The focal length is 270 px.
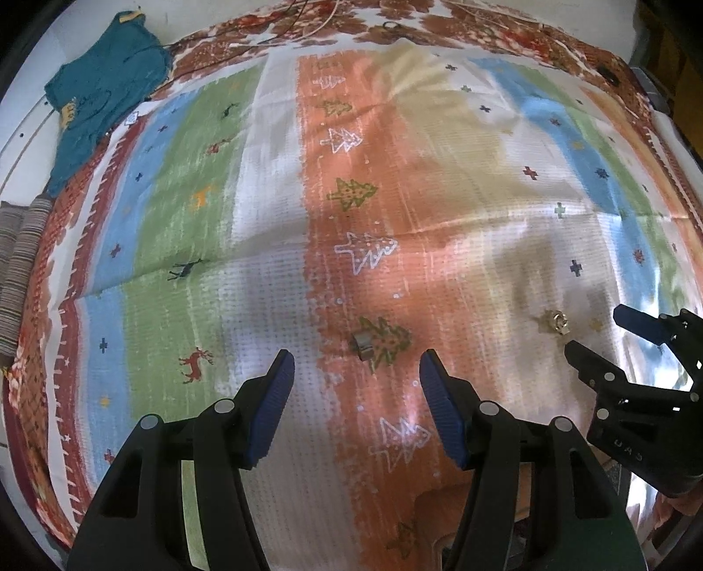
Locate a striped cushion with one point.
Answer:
(17, 259)

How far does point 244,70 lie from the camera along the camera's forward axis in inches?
12.77

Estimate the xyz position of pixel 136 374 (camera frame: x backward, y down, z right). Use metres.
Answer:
(-0.167, 0.073, -0.189)

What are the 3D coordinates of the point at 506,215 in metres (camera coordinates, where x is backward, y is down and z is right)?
(-0.197, -0.062, 0.127)

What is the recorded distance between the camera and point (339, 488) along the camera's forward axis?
5.36 inches

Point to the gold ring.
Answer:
(556, 321)

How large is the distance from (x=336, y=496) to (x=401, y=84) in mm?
437

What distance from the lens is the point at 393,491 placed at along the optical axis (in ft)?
0.45

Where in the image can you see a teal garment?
[101,88]

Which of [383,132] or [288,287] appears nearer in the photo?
[288,287]

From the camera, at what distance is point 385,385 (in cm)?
16.5

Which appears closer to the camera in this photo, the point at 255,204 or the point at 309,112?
the point at 255,204

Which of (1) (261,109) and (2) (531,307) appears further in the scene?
(1) (261,109)

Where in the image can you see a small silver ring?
(364, 346)

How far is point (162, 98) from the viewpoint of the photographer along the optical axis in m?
0.34

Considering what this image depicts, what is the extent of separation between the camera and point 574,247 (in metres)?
0.19

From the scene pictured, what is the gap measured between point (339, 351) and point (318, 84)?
1.097ft

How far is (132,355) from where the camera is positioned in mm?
172

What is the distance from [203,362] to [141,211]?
20.2cm

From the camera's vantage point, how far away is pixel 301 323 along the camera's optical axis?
177 millimetres

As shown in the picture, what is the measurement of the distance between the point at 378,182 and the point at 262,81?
278mm
